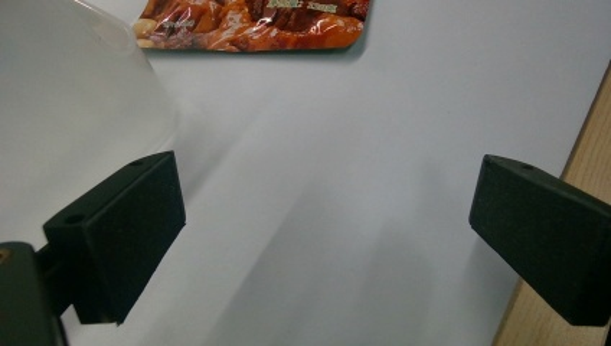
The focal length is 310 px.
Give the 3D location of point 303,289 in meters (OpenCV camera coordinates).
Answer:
(-0.001, 0.045, 0.122)

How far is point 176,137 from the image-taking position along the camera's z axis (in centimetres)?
17.4

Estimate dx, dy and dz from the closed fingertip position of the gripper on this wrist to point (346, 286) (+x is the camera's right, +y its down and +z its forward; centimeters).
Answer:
(0.6, 4.1, 0.8)

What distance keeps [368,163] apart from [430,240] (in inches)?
1.66

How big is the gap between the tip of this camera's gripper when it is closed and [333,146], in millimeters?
42

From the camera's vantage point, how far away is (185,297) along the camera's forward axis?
0.130m

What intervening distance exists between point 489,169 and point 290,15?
153 millimetres

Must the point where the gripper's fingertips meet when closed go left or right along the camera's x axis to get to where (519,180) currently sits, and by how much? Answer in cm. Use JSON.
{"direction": "right", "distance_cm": 4.3}

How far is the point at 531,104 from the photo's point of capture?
0.461ft

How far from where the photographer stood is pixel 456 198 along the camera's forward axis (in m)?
0.127

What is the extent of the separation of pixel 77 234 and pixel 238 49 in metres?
0.159

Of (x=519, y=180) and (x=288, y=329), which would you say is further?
(x=288, y=329)

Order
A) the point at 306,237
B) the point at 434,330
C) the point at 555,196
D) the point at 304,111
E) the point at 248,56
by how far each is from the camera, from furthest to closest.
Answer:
1. the point at 248,56
2. the point at 304,111
3. the point at 306,237
4. the point at 434,330
5. the point at 555,196

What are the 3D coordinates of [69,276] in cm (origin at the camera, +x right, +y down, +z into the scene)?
(-4.7, 2.1, 6.2)

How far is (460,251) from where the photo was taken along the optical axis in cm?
11.7

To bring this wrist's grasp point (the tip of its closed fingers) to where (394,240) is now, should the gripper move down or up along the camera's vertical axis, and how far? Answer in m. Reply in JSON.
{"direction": "down", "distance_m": 0.025}

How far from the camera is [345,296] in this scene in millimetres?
118

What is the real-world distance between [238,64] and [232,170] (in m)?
0.075

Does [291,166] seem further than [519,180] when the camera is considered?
Yes

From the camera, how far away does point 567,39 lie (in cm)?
15.3

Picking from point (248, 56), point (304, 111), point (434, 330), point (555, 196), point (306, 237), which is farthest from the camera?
point (248, 56)

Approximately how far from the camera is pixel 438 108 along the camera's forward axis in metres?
0.149

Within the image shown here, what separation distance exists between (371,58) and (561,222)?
13.2 centimetres

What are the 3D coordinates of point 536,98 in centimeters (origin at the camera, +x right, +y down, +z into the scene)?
(10.5, -3.4, 14.1)

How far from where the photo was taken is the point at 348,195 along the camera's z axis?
137 mm

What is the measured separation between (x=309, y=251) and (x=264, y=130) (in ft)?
0.226

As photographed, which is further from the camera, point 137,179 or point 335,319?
point 335,319
